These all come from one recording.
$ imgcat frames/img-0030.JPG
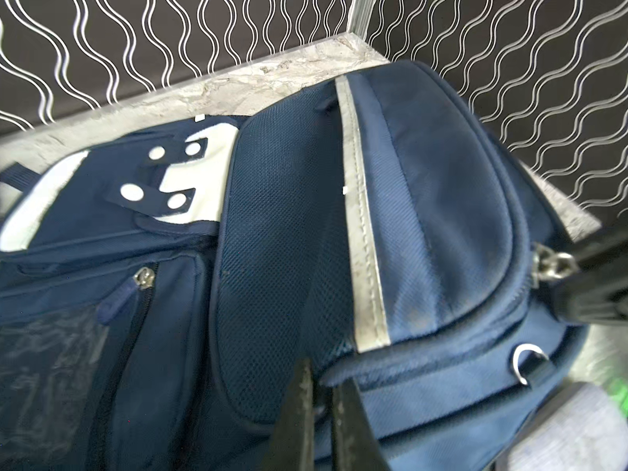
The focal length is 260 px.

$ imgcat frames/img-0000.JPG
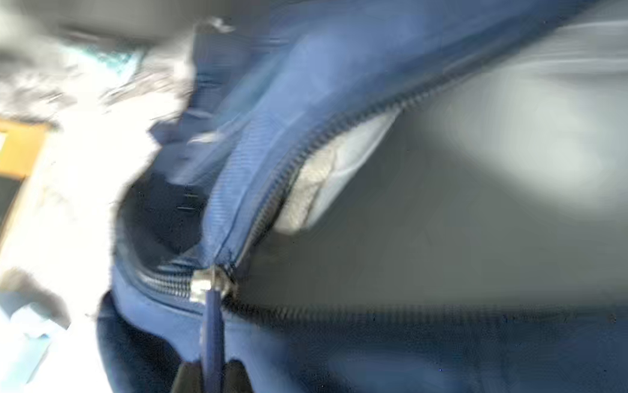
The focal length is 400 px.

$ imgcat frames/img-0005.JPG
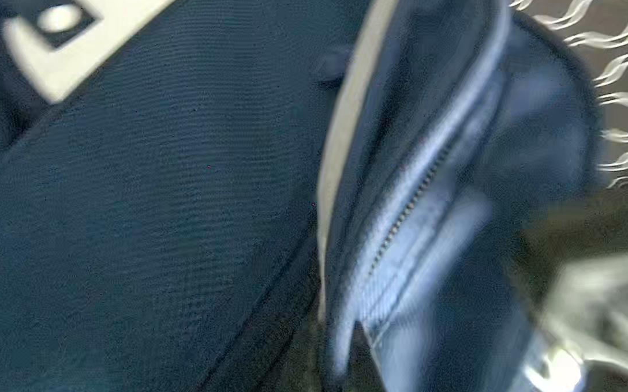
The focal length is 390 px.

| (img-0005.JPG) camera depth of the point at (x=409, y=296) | 11 cm |
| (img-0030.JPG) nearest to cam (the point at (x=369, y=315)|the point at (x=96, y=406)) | The point at (x=369, y=315) |
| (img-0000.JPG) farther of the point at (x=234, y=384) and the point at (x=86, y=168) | The point at (x=86, y=168) |
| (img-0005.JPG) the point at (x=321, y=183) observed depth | 11 cm |
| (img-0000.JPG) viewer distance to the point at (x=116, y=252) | 14 cm |
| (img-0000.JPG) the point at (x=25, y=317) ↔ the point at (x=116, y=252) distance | 32 cm |
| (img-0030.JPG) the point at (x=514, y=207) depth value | 11 cm |
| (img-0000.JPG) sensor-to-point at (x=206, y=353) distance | 9 cm |
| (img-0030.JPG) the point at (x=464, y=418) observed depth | 10 cm |
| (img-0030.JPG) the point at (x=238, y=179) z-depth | 23 cm |
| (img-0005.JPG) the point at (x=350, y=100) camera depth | 11 cm |
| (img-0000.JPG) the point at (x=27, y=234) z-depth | 41 cm |
